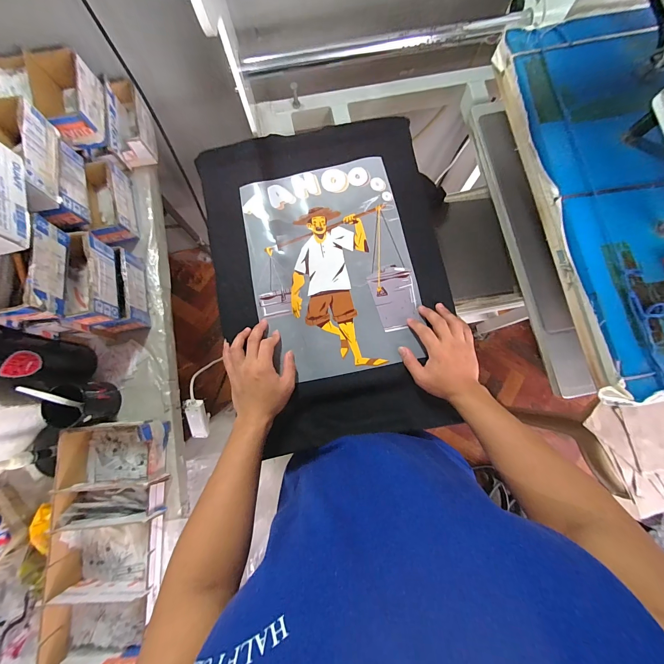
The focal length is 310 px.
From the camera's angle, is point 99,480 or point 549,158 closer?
point 549,158

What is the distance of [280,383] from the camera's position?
492 millimetres

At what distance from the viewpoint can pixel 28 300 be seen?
0.452 metres

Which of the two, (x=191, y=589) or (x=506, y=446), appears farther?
(x=506, y=446)

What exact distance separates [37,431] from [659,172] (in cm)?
117.8

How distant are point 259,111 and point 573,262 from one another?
2.434 ft

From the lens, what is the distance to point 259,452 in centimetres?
45.3

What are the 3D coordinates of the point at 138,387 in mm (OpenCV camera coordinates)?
(-413, 118, 666)

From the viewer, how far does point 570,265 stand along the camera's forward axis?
45.6 cm

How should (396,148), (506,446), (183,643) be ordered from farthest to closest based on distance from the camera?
1. (396,148)
2. (506,446)
3. (183,643)

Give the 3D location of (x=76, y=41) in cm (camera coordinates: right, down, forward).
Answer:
(-53.0, -60.3, 64.7)

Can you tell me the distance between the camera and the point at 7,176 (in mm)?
439

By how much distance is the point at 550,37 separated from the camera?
1.644ft

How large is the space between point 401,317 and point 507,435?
9.37 inches

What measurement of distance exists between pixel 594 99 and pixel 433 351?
0.458m

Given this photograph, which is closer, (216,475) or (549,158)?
(216,475)

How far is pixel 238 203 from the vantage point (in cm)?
58.4

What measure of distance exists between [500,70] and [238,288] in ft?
1.908

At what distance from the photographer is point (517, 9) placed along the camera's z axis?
622 millimetres

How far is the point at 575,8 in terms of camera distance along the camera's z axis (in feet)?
1.696

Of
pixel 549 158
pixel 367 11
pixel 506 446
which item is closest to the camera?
pixel 506 446

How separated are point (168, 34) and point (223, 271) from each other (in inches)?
22.09

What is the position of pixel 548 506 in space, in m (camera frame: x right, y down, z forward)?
(0.251, 0.203, 0.363)
